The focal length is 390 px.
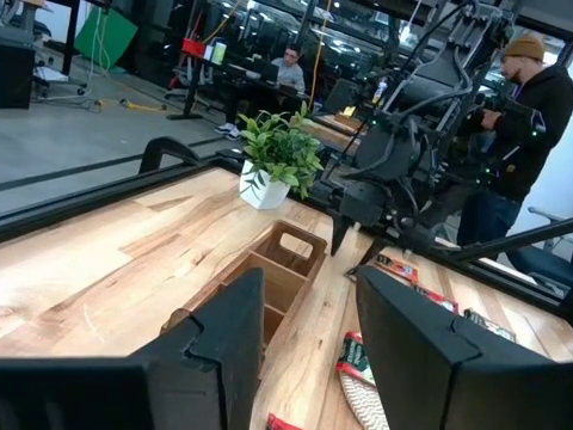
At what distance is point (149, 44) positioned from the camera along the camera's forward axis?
401.3cm

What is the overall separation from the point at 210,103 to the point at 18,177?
2504mm

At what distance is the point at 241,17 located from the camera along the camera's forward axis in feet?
12.15

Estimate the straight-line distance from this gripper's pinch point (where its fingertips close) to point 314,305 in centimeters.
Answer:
35.3

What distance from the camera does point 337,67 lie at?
3756 mm

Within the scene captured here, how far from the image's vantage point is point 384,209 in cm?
50.0

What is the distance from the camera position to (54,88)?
3671 mm

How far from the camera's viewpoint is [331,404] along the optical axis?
32.1 cm

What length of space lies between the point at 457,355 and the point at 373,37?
4.06m

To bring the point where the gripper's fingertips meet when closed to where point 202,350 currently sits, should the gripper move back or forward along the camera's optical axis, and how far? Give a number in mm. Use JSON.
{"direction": "back", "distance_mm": 48}

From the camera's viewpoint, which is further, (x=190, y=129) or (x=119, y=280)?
(x=190, y=129)

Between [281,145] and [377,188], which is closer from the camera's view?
[377,188]

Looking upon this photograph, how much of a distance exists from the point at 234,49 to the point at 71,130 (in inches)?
66.71

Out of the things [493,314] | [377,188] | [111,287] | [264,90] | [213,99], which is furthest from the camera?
[213,99]

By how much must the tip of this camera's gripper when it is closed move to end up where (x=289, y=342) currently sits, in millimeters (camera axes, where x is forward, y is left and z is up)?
(267, 5, -104)

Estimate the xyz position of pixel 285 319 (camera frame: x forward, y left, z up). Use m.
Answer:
(0.330, 0.001, -0.089)

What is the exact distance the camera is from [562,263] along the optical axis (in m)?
2.39

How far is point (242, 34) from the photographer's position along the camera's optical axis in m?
3.74

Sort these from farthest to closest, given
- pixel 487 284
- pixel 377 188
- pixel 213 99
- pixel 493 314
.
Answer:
pixel 213 99 → pixel 487 284 → pixel 493 314 → pixel 377 188

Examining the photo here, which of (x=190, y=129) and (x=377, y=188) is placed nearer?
(x=377, y=188)

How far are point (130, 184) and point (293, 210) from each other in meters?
0.29

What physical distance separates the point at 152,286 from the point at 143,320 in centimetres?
5.2

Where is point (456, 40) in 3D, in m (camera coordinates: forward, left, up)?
(0.517, -0.225, 0.232)

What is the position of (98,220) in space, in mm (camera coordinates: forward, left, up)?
(448, 221, -6)

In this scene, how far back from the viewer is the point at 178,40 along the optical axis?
3.96 metres

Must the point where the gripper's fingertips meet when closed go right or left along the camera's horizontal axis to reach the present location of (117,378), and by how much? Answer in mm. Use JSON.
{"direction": "left", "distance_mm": 23}

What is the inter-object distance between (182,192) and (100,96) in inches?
161.39
